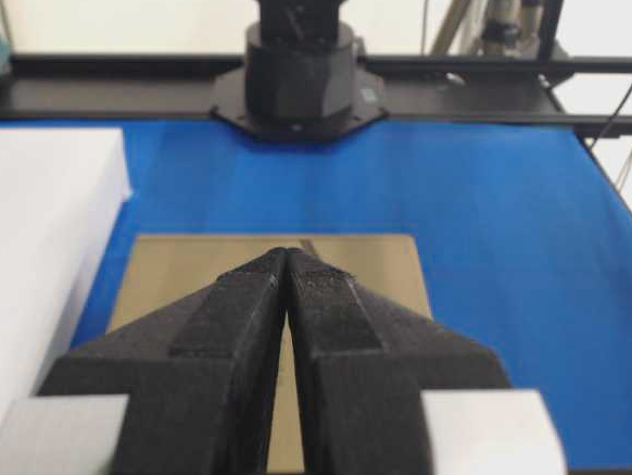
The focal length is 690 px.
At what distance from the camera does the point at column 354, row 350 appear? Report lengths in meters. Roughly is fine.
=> 0.10 meters.
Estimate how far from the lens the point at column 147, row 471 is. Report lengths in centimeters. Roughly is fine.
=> 8 centimeters.
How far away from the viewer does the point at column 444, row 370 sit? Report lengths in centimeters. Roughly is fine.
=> 9 centimeters.
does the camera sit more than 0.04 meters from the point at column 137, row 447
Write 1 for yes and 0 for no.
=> 1
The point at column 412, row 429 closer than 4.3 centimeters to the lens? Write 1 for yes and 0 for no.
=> 0
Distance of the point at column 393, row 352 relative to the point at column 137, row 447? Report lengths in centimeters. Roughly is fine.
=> 4 centimeters.
